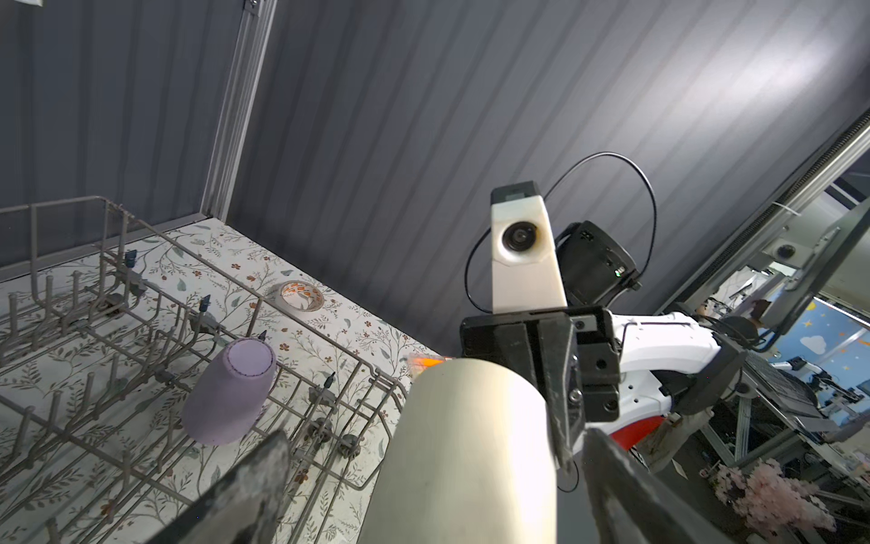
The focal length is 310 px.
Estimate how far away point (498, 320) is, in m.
0.202
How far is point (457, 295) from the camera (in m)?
0.743
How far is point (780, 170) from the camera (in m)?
0.560
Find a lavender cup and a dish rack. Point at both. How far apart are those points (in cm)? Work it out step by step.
Lavender cup: pixel (228, 395), depth ≈ 31.5 cm
Dish rack: pixel (104, 437), depth ≈ 33.2 cm
Difference across the image ≈ 15.5 cm
Depth difference = 33.2 − 31.5 = 1.7 cm
Distance = √(difference across the image² + depth difference²) = √(15.5² + 1.7²) = 15.6 cm
